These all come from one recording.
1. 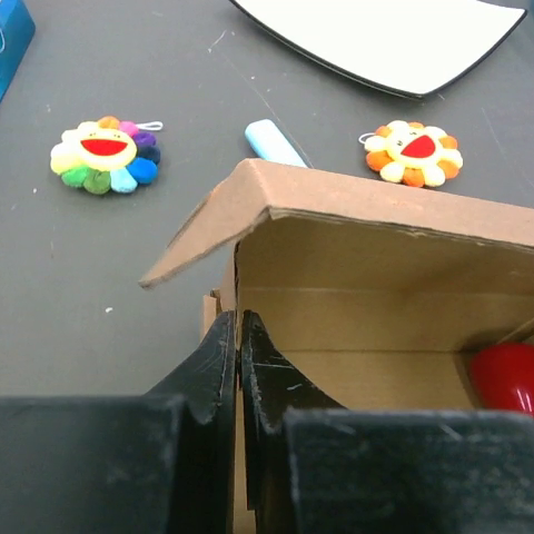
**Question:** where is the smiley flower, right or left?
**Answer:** left

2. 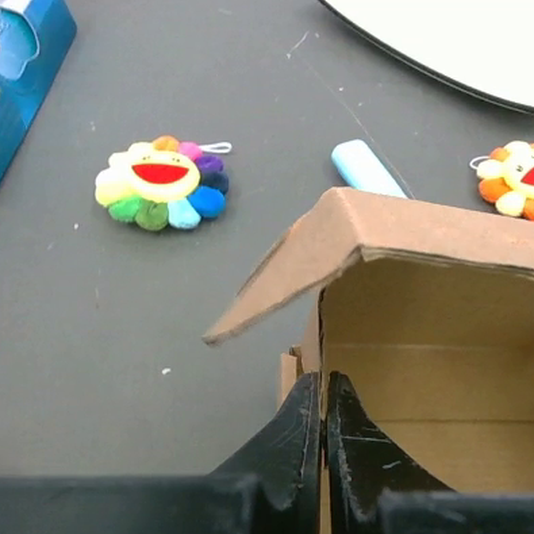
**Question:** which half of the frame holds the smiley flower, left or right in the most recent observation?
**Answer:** left

